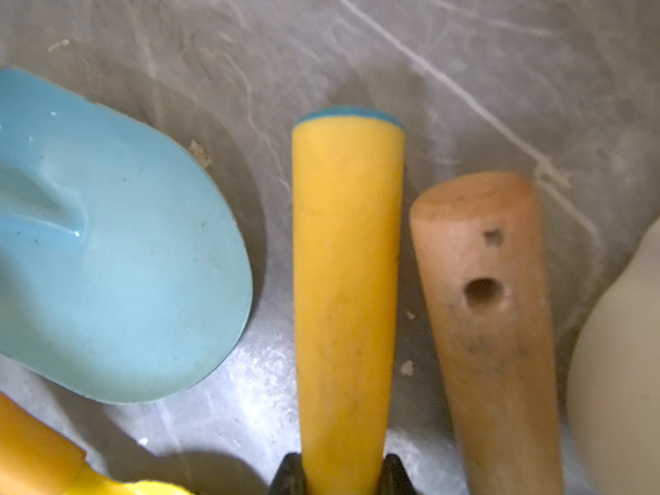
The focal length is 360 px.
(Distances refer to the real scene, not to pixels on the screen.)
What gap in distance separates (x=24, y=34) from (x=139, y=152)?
5.0 centimetres

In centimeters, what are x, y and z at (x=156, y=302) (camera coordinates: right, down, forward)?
(-5.1, 1.5, 10.9)

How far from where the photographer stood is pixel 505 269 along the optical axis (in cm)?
6.2

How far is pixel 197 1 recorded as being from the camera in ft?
0.328

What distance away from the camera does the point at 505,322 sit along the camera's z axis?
6.5 centimetres

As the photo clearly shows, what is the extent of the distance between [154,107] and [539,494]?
0.133 meters

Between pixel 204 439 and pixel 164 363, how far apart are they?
27 millimetres

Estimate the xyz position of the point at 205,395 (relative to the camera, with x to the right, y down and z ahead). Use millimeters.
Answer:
(-39, 44, 114)

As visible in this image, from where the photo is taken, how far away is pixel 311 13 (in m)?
0.096

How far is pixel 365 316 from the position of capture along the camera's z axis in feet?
0.251

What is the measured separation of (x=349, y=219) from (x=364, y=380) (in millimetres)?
32

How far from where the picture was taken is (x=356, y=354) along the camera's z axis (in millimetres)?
76

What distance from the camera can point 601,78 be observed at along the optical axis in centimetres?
8.9

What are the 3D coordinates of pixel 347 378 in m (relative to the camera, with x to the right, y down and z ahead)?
(0.004, 0.026, 0.077)

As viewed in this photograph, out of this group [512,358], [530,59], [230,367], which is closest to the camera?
[512,358]

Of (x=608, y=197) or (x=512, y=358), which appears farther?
(x=608, y=197)

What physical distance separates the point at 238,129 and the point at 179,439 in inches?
3.68

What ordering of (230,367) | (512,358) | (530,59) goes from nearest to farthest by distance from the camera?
(512,358)
(530,59)
(230,367)

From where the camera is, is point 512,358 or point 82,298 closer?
point 512,358

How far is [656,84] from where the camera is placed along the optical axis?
8.7cm

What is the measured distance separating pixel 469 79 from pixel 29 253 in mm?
135

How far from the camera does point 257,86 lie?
0.100 meters

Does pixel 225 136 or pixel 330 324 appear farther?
pixel 225 136
